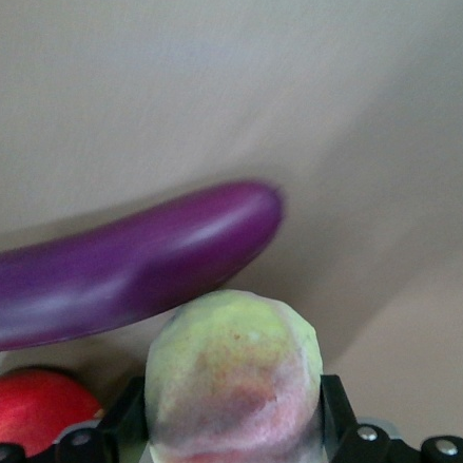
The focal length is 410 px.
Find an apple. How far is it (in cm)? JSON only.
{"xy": [23, 407], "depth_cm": 15.3}
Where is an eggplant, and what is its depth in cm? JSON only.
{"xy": [108, 277], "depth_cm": 13.9}
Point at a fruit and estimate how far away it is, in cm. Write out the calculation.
Pixel: (234, 368)
Endpoints: (146, 392), (319, 392)
Apparent span = 319 - 146 = 173 px
True span ≈ 5.8 cm
Distance from the camera = focal length × true span / apparent span = 410 × 5.8 / 173 = 13.7 cm
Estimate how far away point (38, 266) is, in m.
0.14
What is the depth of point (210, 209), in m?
0.16
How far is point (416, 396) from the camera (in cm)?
21.3
